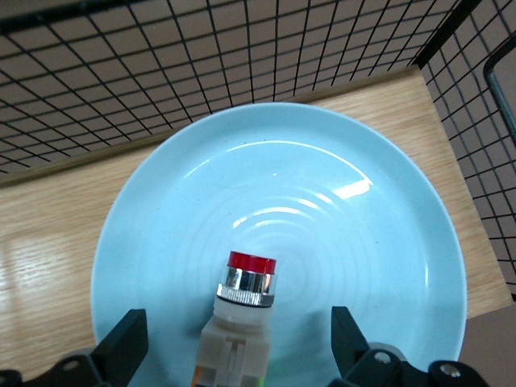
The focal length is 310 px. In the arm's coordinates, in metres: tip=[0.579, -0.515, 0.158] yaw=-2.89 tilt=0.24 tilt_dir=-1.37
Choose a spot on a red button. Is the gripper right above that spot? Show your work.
Red button: pixel (243, 261)
Spot straight below the gripper: (240, 315)
Offset right in the picture ≈ 0.002 m
Offset up in the picture ≈ 0.029 m
Picture right, in the arm's axes = (cos(yaw), sin(yaw)) = (cos(-2.89), sin(-2.89)) = (-0.969, -0.249)
Picture up, in the arm's axes = (-sin(yaw), cos(yaw)) = (0.249, -0.969)
Move = offset right * picture right + offset up * picture up = 0.002 * (-0.969, -0.249) + 0.029 * (0.249, -0.969) = (0.005, -0.029) m
New position = tip + move = (0.579, -0.515) + (0.005, -0.029) = (0.584, -0.544) m
Distance to move = sqrt(0.005^2 + (-0.029)^2) = 0.029 m
Lined up (within 0.02 m)? 0.029 >= 0.02, so no
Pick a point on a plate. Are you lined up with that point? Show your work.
Plate: pixel (296, 185)
Spot straight below the gripper: (240, 315)
Offset right in the picture ≈ 0.032 m
Offset up in the picture ≈ 0.069 m
Picture right, in the arm's axes = (cos(yaw), sin(yaw)) = (cos(-2.89), sin(-2.89)) = (-0.969, -0.249)
Picture up, in the arm's axes = (-sin(yaw), cos(yaw)) = (0.249, -0.969)
Move = offset right * picture right + offset up * picture up = 0.032 * (-0.969, -0.249) + 0.069 * (0.249, -0.969) = (-0.014, -0.075) m
New position = tip + move = (0.579, -0.515) + (-0.014, -0.075) = (0.565, -0.590) m
Distance to move = sqrt((-0.014)^2 + (-0.075)^2) = 0.076 m
Lined up (within 0.02 m)? 0.076 >= 0.02, so no
